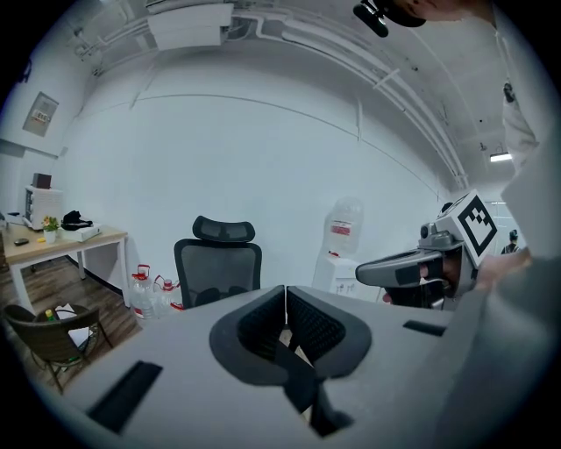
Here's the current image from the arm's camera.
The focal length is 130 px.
the surface at (207, 297) further from lens than the surface at (375, 156)
Return JSON.

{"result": false}

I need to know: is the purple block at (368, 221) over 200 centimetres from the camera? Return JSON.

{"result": null}

